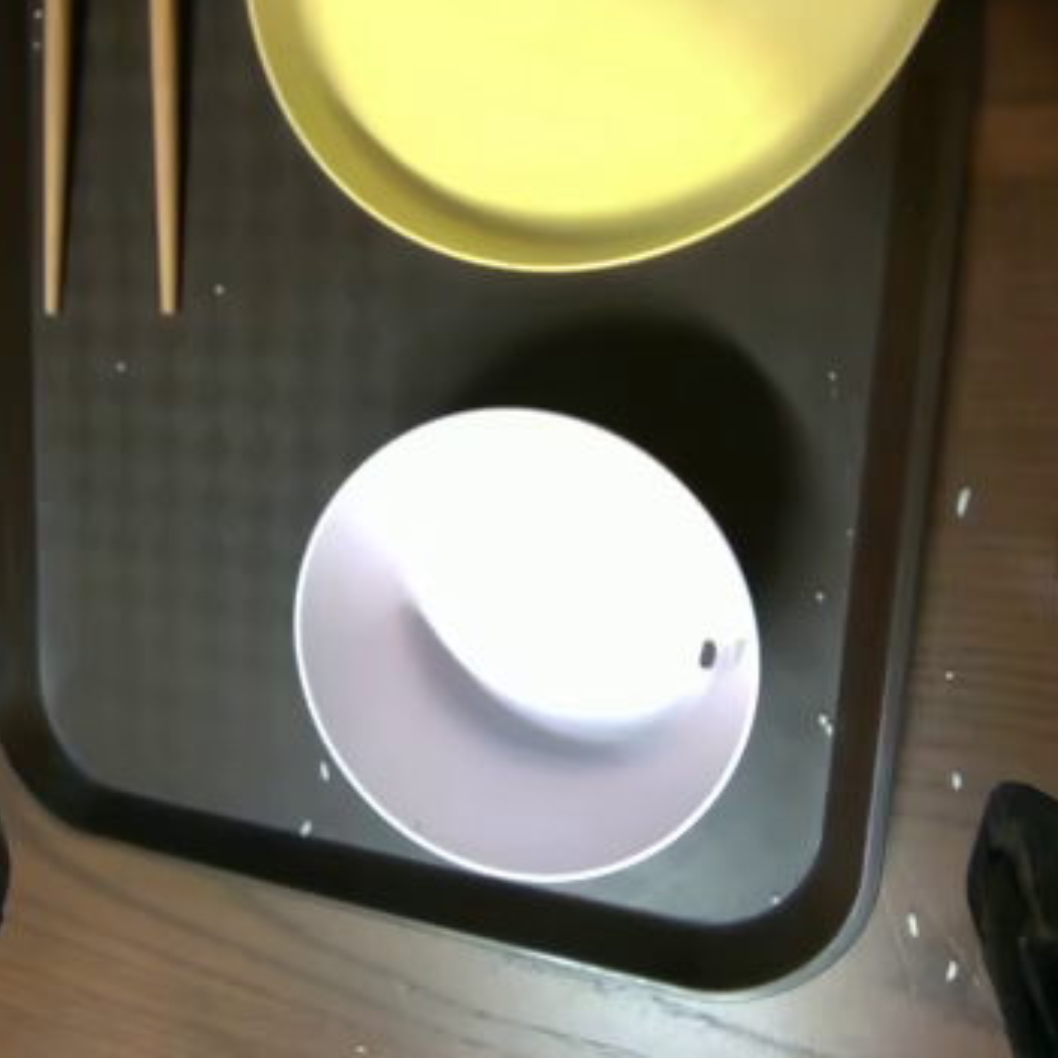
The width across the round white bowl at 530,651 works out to 11.9 cm.
